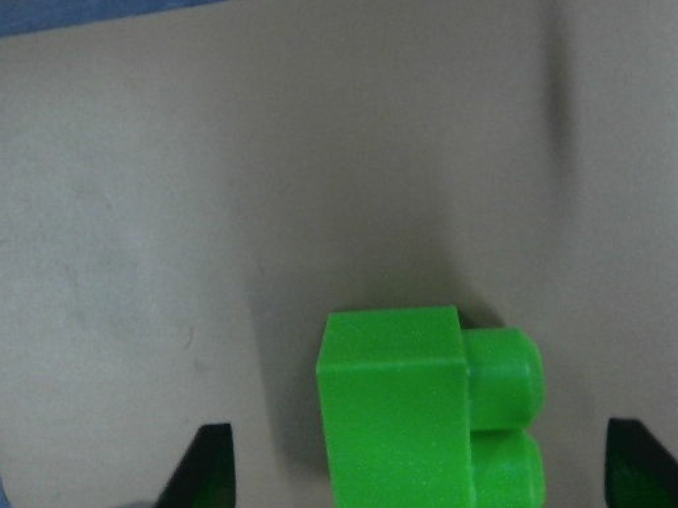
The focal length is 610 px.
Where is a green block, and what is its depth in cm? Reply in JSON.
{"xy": [431, 400], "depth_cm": 15.3}
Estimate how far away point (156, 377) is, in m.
0.19
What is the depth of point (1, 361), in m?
0.19
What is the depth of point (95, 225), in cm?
17.7
